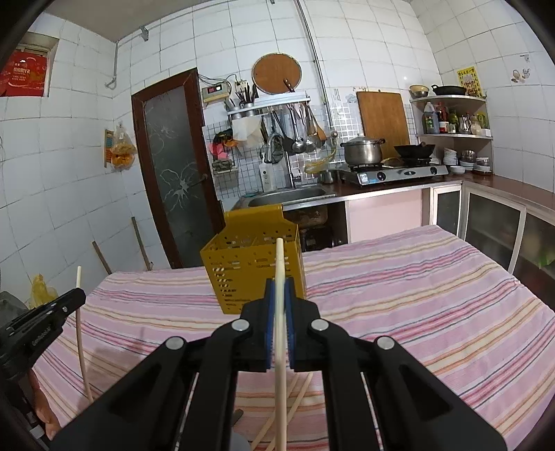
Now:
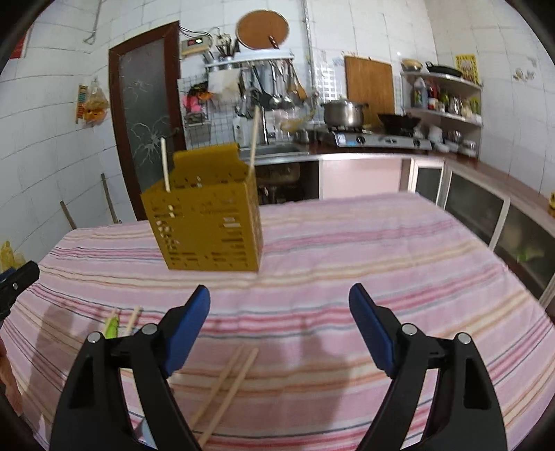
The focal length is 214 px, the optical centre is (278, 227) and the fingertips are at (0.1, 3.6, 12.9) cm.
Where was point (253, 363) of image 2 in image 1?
[309, 384]
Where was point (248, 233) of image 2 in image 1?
[298, 282]
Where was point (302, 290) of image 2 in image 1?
[345, 324]
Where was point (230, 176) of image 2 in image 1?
[277, 233]
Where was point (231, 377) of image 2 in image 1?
[292, 396]
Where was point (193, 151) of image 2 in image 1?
[243, 211]
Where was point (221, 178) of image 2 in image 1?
[269, 235]
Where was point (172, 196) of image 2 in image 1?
[231, 253]
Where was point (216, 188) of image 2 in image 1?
[270, 246]
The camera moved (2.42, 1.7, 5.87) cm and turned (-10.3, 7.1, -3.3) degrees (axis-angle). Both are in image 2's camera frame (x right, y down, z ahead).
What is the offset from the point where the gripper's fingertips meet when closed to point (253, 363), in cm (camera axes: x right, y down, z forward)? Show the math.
Match in image 1: (309, 384)
Lens distortion: too large to triangulate
Estimated depth ≈ 17.5 cm
Right of the camera ≈ -2.4 cm
Down from the camera ≈ 13.0 cm
Offset = (right, down, depth) − fingertips = (-2.4, 13.0, 17.5) − (0.1, 3.6, 12.9) = (-2.5, 9.4, 4.6) cm
Between the fingers? no
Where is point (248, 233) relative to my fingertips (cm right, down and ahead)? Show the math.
Match in image 1: (298, 282)
Lens distortion: small
Without the rotation = (298, 282) rotated by (10.3, -7.1, 3.3) degrees = (269, 243)
Parallax in x = 269 − 248 = 21 px
Pixels from centre = 269 − 278 = -9 px
Depth = (focal length × move right − pixels from centre × move ahead) ÷ parallax = (214 × 2.42 − (-9) × 5.87) ÷ 21 = (517.88 − (-52.83)) ÷ 21 = 570.71 ÷ 21 = 27.2 cm
Right of the camera = (x − centre x) × depth ÷ focal length = (248 − 278) × 27.2 ÷ 214 = -3.8 cm
Down from the camera = (y − centre y) × depth ÷ focal length = (233 − 227) × 27.2 ÷ 214 = 0.8 cm
Offset = (right, down, depth) − fingertips = (-3.8, 0.8, 27.2) − (0.1, 3.6, 12.9) = (-3.9, -2.8, 14.3) cm
Between the fingers? no
